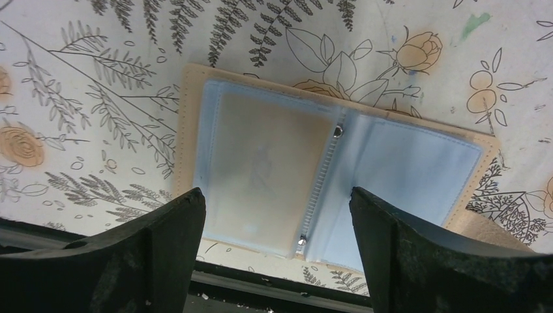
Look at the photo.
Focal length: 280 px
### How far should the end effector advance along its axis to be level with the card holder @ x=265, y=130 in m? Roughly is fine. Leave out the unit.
0.02

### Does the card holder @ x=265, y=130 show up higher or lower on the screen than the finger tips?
higher

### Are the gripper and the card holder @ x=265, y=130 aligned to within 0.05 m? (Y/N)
Y

